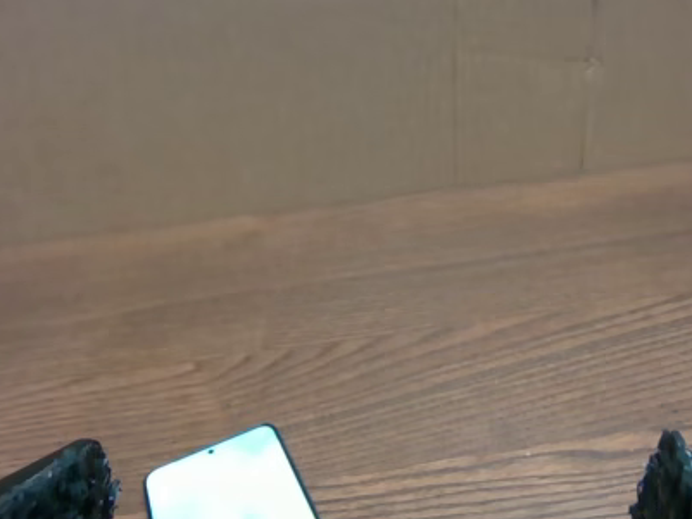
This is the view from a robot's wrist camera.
| direct distance the point at <123, 37>–the point at <435, 512> (meters) | 0.501 |
| the point at <542, 316>–the point at <90, 90> distance (meters) | 0.471 |
| the point at <559, 271> ↔ the point at <335, 238> distance (meters) | 0.214 |
| range delta the point at <90, 90> minus the point at <542, 316> (meters) | 0.165 |
| greater camera distance (the point at <435, 512>, the point at <559, 271>) | point at <559, 271> |
| distance from camera to the point at <114, 293> (meters) | 0.506 |
| camera depth of the point at <123, 37> (meters) | 0.546 |
| the point at <335, 238> camera range (meters) | 0.553 |
